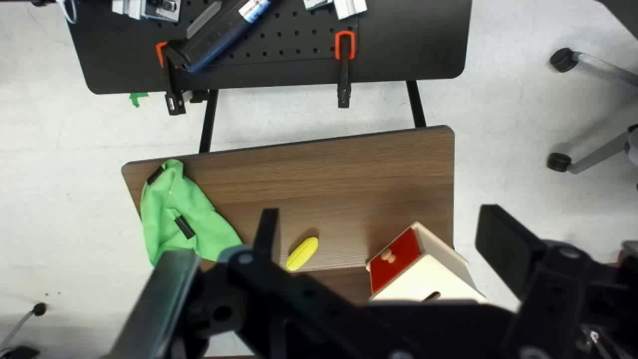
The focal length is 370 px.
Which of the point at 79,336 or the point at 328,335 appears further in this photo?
the point at 79,336

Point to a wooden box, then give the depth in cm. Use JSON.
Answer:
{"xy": [421, 279], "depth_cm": 57.3}

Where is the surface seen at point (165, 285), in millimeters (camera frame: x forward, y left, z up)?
(99, 42, -29)

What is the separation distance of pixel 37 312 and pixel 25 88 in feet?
3.74

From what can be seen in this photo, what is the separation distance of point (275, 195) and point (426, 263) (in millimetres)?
296

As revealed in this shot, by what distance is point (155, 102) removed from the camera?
1.34 meters

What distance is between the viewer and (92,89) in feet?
1.96

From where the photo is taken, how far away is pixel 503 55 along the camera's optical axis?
1157 millimetres

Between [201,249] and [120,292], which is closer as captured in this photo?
[201,249]

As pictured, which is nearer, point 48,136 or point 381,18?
point 381,18

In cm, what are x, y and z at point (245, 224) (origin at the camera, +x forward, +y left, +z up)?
(72.5, 14.5, -8.6)

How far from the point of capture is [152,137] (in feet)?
4.58

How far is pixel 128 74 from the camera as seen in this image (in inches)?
22.88

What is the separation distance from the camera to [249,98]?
4.279 ft

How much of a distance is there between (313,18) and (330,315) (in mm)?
522

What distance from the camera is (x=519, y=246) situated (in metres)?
0.13

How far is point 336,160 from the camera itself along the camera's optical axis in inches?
25.50

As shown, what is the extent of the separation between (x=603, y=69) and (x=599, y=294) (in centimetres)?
132.5

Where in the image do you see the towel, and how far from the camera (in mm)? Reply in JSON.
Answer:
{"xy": [202, 207], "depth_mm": 705}

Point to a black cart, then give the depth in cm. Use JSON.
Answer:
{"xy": [413, 44], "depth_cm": 54.6}
